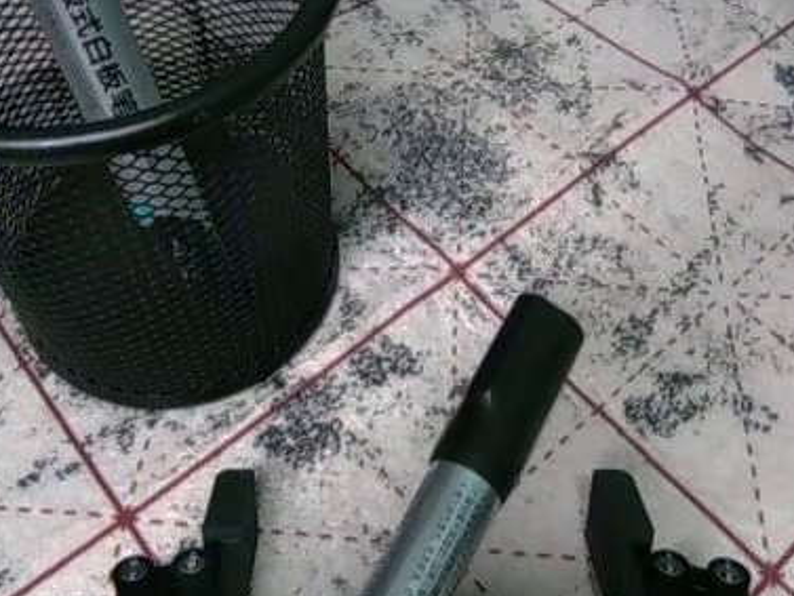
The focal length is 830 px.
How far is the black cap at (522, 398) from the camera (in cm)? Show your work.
True size ≈ 1.9 cm
Edges: (474, 373), (549, 413)
Apparent size = sqrt((549 - 474)^2 + (413 - 373)^2) = 85 px
Depth = focal length * true size / apparent size = 830 * 1.9 / 85 = 18.6 cm
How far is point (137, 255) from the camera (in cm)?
15.1
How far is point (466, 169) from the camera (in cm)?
24.1
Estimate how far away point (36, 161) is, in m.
0.119
